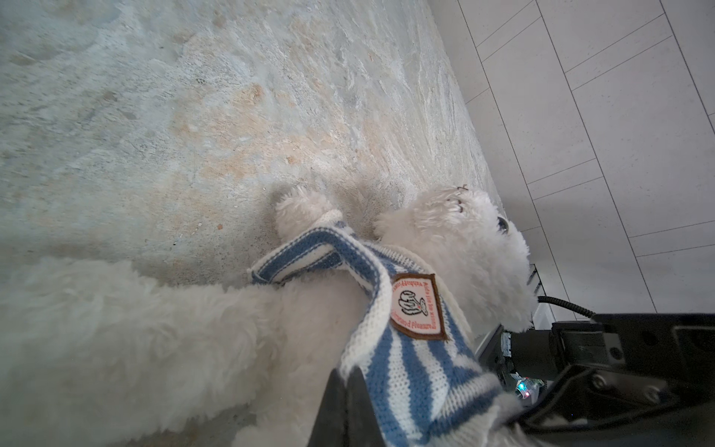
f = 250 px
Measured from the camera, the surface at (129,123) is 15.5 cm away.
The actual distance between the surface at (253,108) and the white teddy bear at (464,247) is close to 20.0 cm.
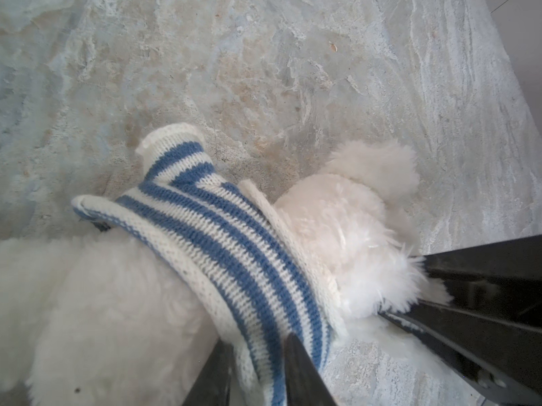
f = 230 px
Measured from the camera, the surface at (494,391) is 11.1 cm away.
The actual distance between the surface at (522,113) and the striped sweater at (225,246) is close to 52.7 cm.
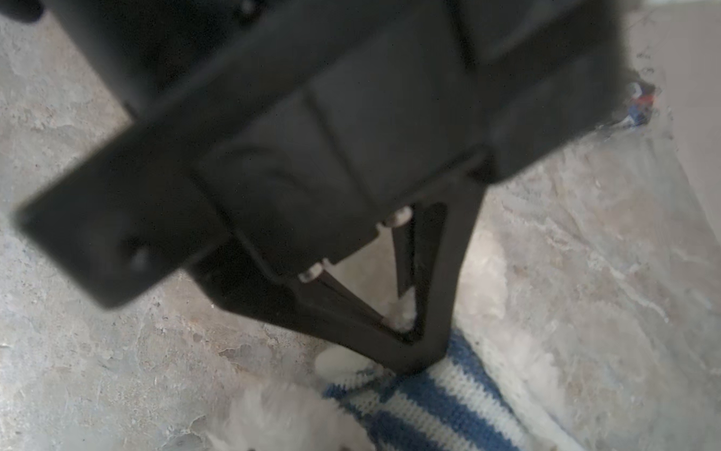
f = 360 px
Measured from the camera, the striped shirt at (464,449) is 10.8 cm away.
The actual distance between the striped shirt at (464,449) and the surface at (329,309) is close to 6.0 cm.
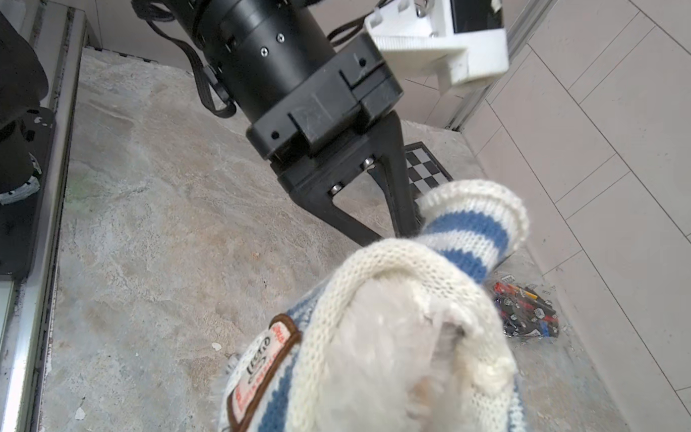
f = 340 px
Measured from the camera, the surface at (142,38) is 58.2 cm away.
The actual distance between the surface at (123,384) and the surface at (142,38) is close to 50.8 cm.
